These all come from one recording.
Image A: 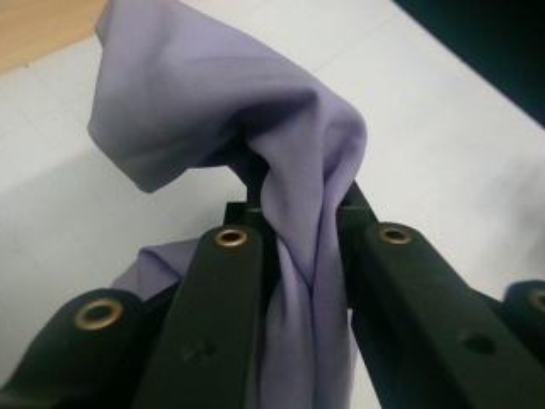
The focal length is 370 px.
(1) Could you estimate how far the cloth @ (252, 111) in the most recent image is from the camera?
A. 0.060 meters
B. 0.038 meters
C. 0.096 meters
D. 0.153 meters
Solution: C
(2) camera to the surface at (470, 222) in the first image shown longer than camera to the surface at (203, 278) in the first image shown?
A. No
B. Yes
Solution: B
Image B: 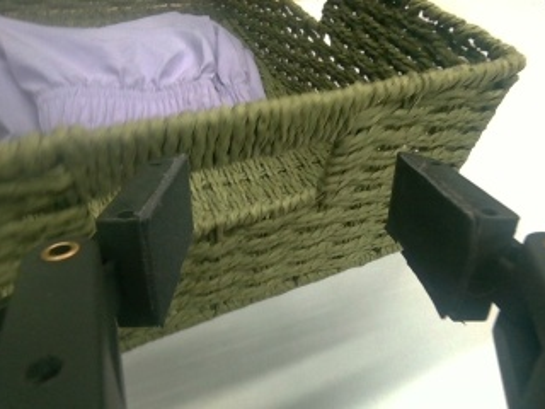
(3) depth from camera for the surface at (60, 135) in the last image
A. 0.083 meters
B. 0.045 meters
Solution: A
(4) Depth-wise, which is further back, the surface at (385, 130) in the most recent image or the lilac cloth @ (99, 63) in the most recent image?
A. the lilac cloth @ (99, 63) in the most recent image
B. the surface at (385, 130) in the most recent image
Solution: A
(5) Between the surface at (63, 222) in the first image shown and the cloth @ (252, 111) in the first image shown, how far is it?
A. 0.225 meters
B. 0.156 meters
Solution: A
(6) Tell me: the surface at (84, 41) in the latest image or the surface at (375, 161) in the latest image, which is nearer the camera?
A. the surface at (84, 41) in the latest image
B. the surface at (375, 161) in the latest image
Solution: B
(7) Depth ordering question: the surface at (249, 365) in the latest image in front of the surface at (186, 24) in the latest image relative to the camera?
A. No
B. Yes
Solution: B
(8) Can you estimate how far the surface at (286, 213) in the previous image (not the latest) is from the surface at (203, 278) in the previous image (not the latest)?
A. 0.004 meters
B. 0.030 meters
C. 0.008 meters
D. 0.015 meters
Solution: B
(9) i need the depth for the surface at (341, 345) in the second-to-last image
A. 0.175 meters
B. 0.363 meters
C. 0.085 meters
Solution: C
